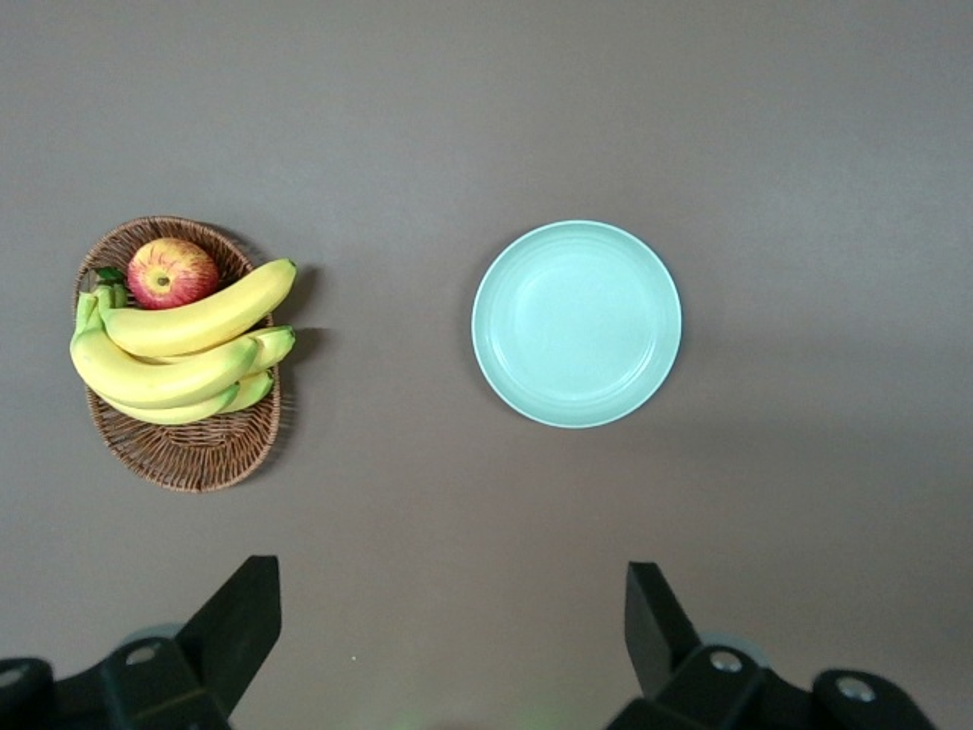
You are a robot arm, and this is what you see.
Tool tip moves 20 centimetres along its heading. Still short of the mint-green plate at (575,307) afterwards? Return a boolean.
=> true
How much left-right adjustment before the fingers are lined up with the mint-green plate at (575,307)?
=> Around 0.092 metres right.
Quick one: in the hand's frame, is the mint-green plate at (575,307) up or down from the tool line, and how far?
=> Move the gripper 0.088 metres up.
